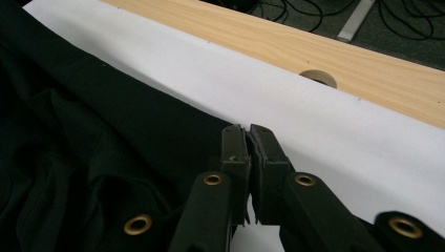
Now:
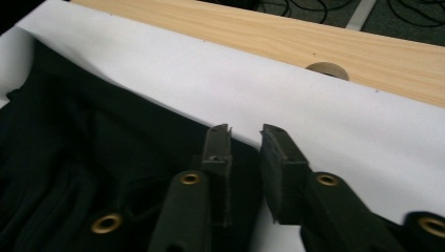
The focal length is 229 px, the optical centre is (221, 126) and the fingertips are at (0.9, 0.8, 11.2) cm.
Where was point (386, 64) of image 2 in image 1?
[370, 76]
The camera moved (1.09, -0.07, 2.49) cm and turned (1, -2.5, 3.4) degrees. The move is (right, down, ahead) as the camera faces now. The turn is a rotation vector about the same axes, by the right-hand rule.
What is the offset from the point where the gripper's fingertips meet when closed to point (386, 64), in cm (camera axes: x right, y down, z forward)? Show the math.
In image 1: (370, 76)
Lens distortion: small
With the camera's turn undone = (370, 76) rotated by (-1, 2.5, -3.4) degrees = (381, 69)
Parallax in x = 381 - 386 = -5 px, too small to triangulate
Depth by eye ~ 23.8 cm
Right of the camera ~ 17.4 cm
Down from the camera ~ -6.6 cm
From the fingertips = (right, down, depth) - fingertips = (17.4, -6.6, 23.8) - (0.9, 0.8, 11.2) = (16.5, -7.4, 12.6) cm
Between the fingers? no
